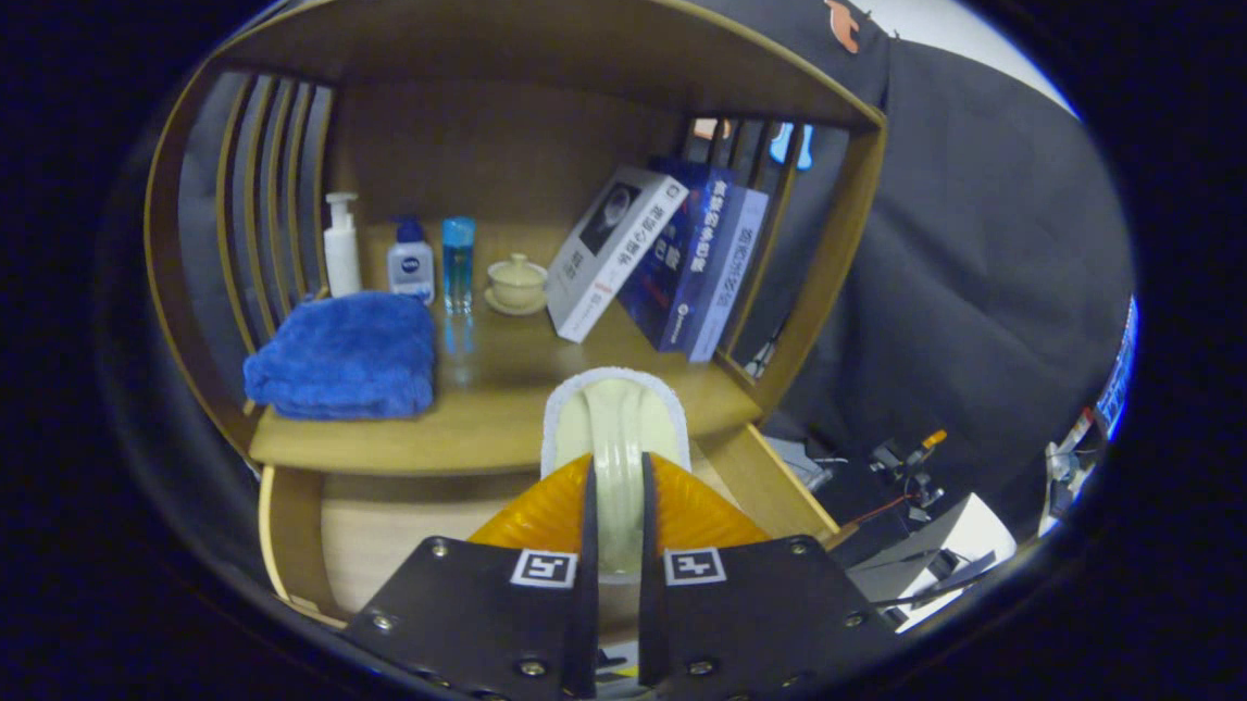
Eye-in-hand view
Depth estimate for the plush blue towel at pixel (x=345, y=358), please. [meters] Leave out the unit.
0.224

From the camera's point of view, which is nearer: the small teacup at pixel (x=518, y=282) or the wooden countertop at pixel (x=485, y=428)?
wooden countertop

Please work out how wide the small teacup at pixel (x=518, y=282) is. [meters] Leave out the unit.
0.067

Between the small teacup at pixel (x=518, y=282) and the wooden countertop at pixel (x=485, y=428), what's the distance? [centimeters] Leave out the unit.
21.4

